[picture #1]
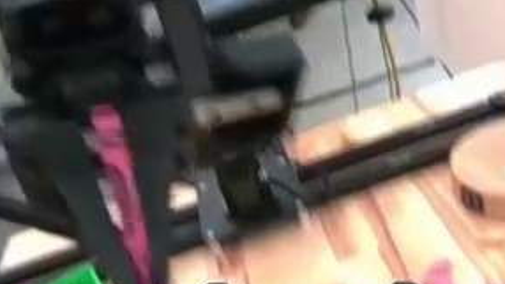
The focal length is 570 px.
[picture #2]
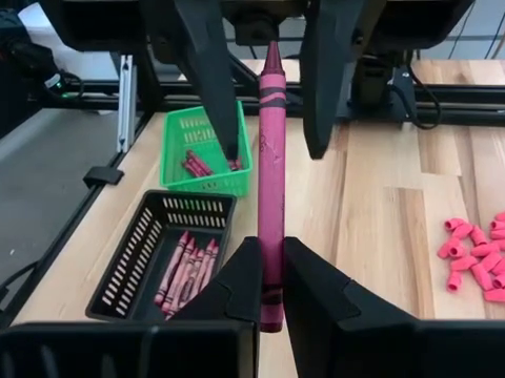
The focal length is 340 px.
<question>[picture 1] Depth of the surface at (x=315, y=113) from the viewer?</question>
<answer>273 centimeters</answer>
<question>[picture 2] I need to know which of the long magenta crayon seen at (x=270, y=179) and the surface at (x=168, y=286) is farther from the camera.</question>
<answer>The surface at (x=168, y=286)</answer>
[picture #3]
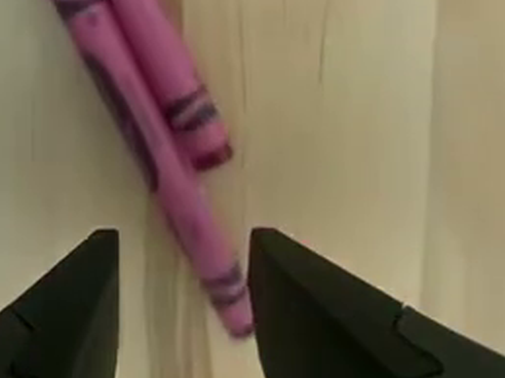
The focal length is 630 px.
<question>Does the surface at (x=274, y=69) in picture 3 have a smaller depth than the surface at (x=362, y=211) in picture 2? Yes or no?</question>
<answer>Yes</answer>
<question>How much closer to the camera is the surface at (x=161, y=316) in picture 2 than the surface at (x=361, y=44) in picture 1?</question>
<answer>292 centimeters</answer>
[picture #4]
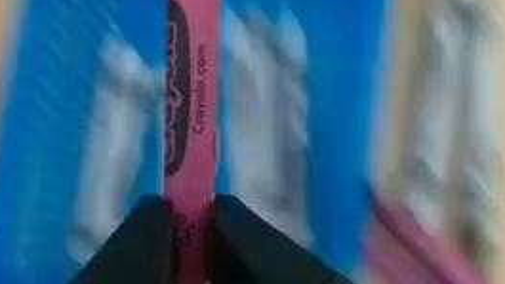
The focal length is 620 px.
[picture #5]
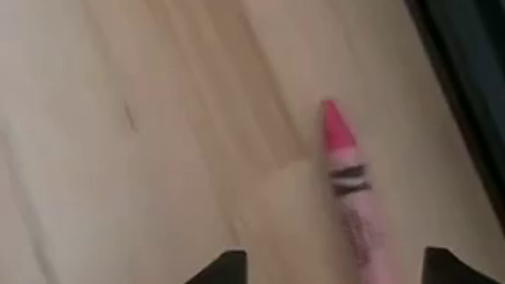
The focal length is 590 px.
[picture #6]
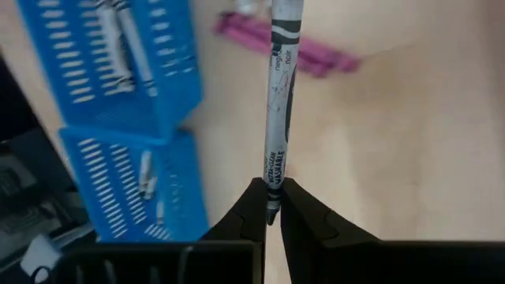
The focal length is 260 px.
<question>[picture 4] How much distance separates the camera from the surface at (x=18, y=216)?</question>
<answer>20 centimeters</answer>
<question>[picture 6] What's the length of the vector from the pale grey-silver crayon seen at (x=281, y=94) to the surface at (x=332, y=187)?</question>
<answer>13 centimeters</answer>
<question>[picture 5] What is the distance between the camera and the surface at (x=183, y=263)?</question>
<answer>15 centimeters</answer>
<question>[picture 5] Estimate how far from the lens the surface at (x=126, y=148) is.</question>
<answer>15 centimeters</answer>
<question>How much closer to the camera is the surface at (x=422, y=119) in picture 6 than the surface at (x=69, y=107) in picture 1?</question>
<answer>10 centimeters</answer>
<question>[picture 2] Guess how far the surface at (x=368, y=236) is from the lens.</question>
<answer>39 centimeters</answer>
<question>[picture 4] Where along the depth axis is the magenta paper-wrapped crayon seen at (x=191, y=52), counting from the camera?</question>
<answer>9 centimeters</answer>
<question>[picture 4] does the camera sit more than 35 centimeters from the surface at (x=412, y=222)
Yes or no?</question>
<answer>No</answer>
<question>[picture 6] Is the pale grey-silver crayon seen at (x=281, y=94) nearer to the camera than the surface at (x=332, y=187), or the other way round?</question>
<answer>The pale grey-silver crayon seen at (x=281, y=94)</answer>
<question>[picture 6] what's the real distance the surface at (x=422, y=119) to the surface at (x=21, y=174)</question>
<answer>145 centimeters</answer>
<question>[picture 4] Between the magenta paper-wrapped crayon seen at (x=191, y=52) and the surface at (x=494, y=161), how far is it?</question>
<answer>15 centimeters</answer>
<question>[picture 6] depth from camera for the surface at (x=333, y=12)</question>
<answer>14 centimeters</answer>
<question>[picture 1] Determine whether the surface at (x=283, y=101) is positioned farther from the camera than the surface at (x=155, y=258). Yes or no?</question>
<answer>Yes</answer>
